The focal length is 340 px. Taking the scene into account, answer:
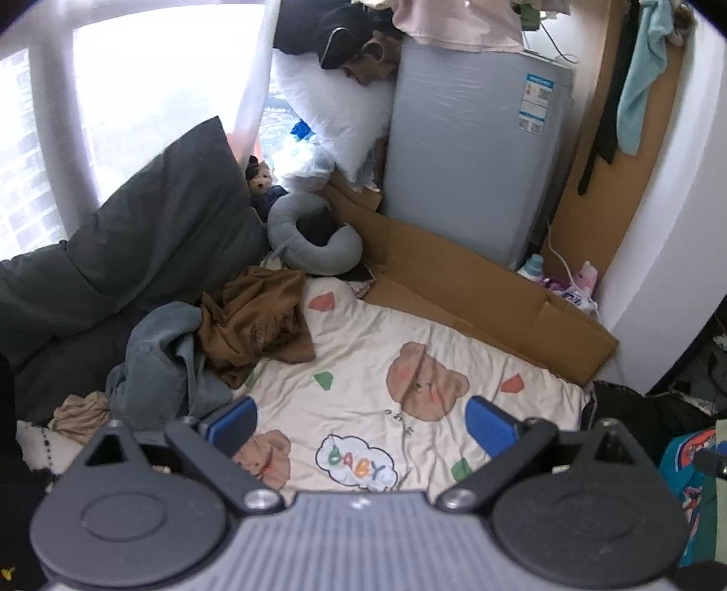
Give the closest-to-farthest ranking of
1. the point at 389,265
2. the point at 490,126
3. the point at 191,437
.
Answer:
the point at 191,437
the point at 490,126
the point at 389,265

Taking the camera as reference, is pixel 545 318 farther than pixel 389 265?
No

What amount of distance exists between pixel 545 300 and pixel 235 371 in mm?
789

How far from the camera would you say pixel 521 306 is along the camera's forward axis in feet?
2.748

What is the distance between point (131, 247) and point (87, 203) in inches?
6.43

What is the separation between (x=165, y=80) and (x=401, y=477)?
1.066 meters

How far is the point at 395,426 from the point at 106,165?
90.6 centimetres

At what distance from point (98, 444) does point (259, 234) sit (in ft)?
2.952

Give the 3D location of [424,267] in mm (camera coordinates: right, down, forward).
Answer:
(179, -151, 1001)

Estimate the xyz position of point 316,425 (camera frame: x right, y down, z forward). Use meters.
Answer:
(-0.104, 0.234, 0.698)

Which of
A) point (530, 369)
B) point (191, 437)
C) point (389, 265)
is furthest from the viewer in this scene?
point (389, 265)

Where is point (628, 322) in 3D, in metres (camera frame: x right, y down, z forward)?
(0.664, 0.012, 0.656)

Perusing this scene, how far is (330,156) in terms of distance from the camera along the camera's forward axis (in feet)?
3.010

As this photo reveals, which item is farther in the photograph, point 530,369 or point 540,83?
point 530,369

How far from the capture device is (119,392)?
54.8cm

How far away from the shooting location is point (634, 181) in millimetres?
686

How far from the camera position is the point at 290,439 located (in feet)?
2.181

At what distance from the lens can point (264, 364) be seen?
2.546 feet

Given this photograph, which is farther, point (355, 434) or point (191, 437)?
point (355, 434)

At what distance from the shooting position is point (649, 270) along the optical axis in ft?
1.861

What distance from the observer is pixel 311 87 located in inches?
31.68

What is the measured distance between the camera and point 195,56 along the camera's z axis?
23.07 inches

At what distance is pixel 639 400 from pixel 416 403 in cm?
62.7
